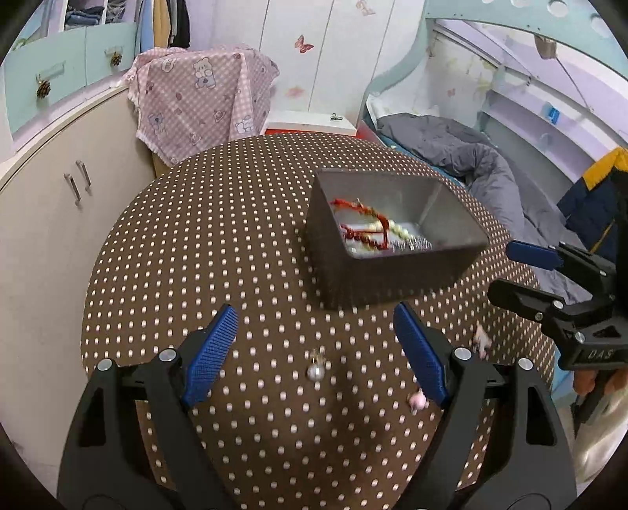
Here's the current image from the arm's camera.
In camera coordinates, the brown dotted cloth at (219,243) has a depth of 21 cm.
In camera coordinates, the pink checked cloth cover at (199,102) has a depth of 75 cm.
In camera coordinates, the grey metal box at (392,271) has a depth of 16 cm.
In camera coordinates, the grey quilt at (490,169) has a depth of 86 cm.
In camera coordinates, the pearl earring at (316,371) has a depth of 14 cm.
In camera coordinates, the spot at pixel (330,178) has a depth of 20 cm.
